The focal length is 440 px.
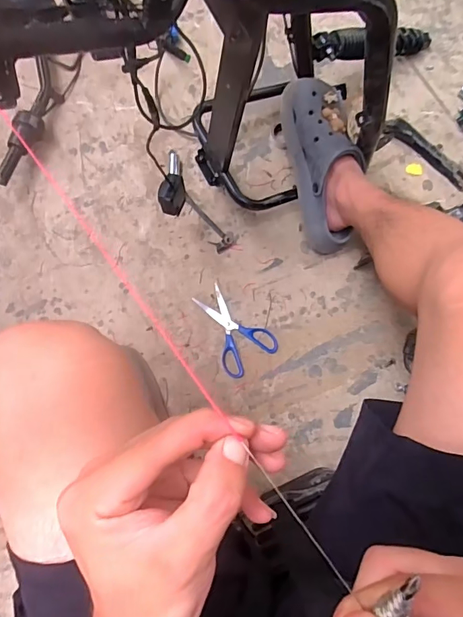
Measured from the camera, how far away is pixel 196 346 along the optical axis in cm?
74.2

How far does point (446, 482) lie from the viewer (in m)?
0.34

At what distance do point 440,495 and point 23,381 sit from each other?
1.037 feet

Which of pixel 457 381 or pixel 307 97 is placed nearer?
pixel 457 381

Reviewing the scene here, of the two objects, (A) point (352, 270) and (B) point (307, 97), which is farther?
(A) point (352, 270)

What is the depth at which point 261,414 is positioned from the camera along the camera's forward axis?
728 mm

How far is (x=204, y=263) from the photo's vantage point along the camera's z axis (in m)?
0.77

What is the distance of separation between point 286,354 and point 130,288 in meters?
0.29

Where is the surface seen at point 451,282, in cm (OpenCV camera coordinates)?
(18.4, -2.1, 36.5)

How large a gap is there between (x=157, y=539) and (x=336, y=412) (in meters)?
0.58

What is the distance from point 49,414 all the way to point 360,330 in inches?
23.27

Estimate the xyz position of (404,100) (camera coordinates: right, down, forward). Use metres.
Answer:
(0.327, -0.394, 0.834)

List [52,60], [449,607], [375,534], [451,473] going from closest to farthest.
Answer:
[449,607]
[451,473]
[375,534]
[52,60]

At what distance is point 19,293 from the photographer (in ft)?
2.48

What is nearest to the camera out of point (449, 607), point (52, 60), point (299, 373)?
point (449, 607)

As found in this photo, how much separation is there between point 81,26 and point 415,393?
0.39 meters

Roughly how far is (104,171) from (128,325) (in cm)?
28.7

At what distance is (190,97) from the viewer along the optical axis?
0.84m

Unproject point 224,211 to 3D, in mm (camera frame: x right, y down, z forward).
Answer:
(-13, -174, 793)

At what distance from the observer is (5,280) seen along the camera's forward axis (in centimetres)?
76.1

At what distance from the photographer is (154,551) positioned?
0.581ft

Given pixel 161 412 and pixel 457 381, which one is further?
pixel 161 412

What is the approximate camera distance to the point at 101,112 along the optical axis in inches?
32.63
